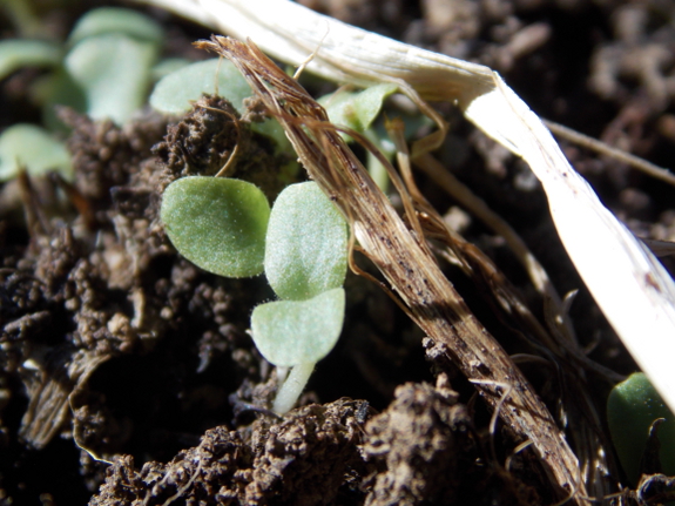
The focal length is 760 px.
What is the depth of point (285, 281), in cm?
4.0
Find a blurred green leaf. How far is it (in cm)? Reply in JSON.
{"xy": [305, 243], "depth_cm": 4.0}
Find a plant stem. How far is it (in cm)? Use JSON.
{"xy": [292, 388], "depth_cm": 4.1}
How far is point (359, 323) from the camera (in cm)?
4.7
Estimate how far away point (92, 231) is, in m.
0.050
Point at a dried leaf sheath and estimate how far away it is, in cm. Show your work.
Location: (406, 262)
Edges: (220, 36), (582, 494)
Apparent size = sqrt((582 - 220)^2 + (494 - 36)^2) = 584 px
True size: about 3.1 cm
Depth = focal length * true size / apparent size = 760 * 3.1 / 584 = 4.0 cm
